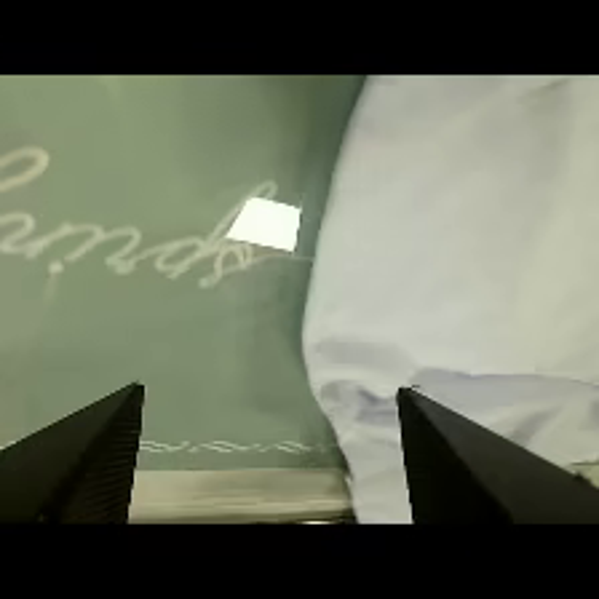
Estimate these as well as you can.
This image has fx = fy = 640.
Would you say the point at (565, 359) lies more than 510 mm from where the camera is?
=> no
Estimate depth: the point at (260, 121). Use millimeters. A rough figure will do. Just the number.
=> 183
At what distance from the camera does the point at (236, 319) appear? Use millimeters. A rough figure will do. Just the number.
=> 241
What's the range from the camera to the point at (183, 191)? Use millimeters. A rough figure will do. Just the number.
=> 192
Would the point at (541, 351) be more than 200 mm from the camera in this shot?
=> yes
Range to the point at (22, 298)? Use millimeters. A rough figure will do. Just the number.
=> 206
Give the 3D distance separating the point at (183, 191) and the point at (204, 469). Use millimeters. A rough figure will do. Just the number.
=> 167
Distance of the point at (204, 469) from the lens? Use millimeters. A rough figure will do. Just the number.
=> 315
